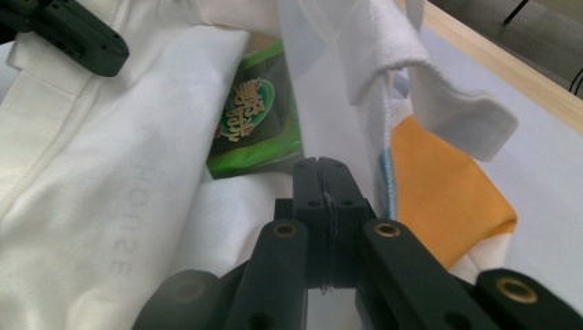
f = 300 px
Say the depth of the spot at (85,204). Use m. Close to 0.13 m.
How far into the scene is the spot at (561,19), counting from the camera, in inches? It's 54 in away.
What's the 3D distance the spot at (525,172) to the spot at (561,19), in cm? 170 cm or so.
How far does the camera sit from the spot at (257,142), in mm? 192 mm from the camera.
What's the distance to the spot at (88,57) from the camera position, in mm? Roughly 165 mm.
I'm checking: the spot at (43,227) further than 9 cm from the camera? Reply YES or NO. YES
